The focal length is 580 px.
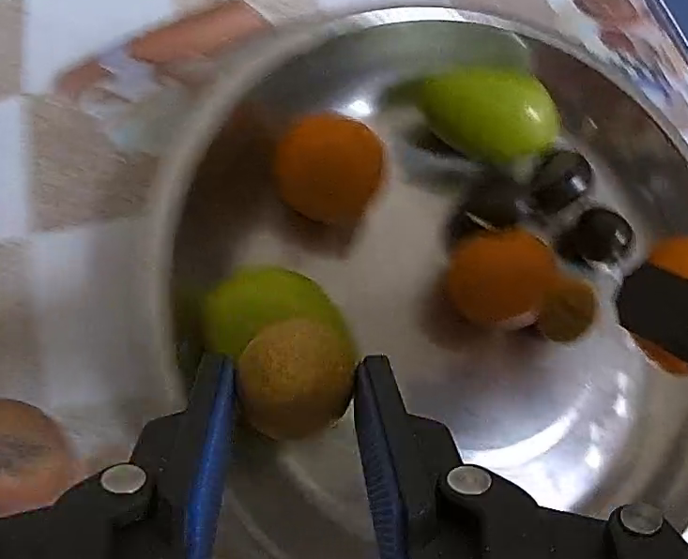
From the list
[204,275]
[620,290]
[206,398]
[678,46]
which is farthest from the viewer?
[678,46]

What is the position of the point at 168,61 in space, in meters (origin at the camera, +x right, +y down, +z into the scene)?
(-0.070, -0.087, 0.213)

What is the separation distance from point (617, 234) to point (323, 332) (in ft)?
0.469

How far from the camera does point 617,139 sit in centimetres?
23.2

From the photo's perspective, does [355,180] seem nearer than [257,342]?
No

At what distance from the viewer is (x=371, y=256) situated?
0.206m

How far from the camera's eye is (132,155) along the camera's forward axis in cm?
19.8

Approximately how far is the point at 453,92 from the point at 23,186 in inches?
6.43

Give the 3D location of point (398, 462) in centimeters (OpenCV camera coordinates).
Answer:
(0.9, 3.0, 9.1)

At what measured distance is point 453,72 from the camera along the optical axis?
0.210m

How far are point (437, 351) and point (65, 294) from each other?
13.0cm

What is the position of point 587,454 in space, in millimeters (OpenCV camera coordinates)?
(94, 68, 201)

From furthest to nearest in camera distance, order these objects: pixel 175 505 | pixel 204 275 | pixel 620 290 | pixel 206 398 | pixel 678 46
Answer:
1. pixel 678 46
2. pixel 204 275
3. pixel 620 290
4. pixel 206 398
5. pixel 175 505

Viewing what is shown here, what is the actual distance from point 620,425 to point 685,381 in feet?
0.119

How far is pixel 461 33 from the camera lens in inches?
8.53

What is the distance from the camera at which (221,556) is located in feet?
0.538

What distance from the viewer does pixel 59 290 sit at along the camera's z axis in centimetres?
17.9

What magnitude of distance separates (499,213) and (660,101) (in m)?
0.155

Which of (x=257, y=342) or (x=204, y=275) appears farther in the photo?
(x=204, y=275)

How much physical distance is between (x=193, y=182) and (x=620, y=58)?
241 millimetres

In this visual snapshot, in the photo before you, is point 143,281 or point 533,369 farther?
point 533,369

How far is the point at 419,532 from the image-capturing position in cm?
7.7

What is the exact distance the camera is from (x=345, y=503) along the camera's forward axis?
0.177 m
